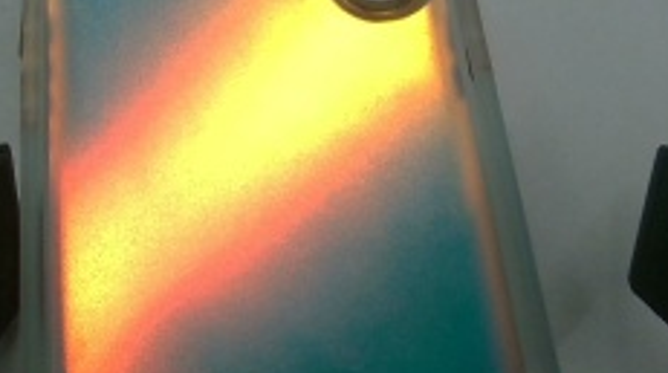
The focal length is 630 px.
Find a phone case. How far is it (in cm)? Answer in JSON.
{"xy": [293, 354], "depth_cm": 9.7}
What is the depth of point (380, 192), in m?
0.105
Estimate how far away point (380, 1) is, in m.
0.115
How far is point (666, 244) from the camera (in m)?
0.080
